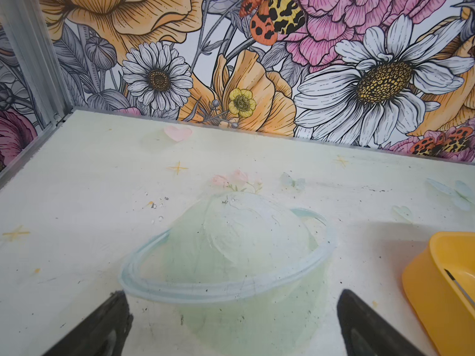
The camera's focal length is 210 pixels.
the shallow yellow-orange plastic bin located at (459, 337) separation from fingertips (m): 0.235
